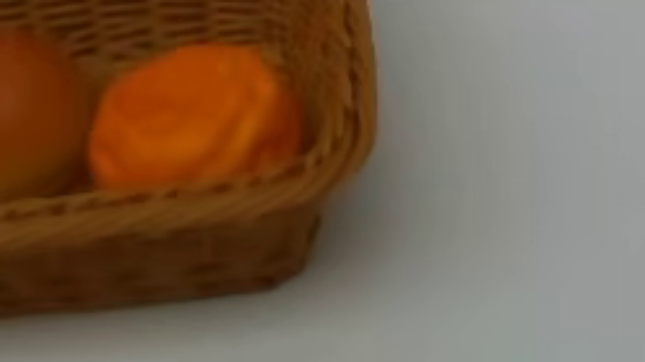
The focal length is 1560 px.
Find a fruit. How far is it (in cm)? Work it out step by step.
Position in the image: (204, 113)
Edges: (93, 126), (295, 102)
Size in the image = sqrt((295 - 93)^2 + (126 - 102)^2) = 203 px
True size ≈ 6.9 cm
Distance from the camera = focal length * true size / size in the image = 1560 * 6.9 / 203 = 53.0 cm
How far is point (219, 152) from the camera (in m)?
0.508
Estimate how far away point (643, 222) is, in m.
0.540
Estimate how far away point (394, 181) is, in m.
0.574
